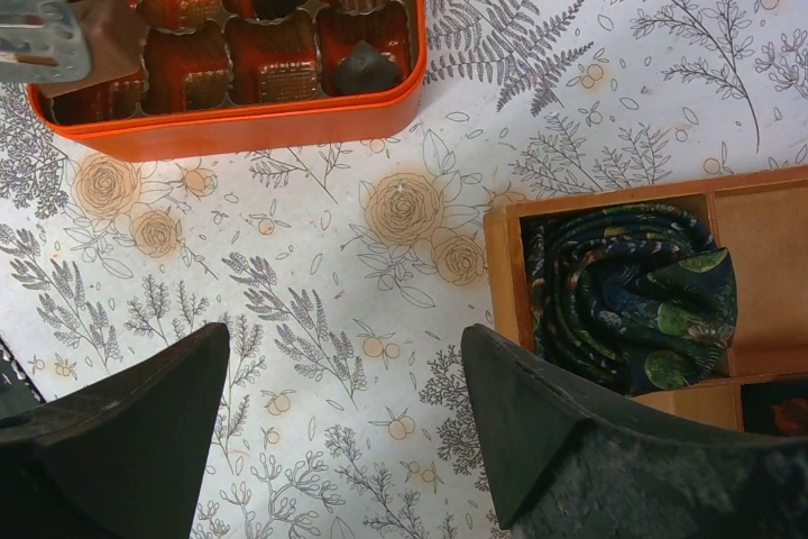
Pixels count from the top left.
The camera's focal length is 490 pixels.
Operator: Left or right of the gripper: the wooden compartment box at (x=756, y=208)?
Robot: right
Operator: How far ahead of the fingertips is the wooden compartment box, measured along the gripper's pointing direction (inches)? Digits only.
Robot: 4.1
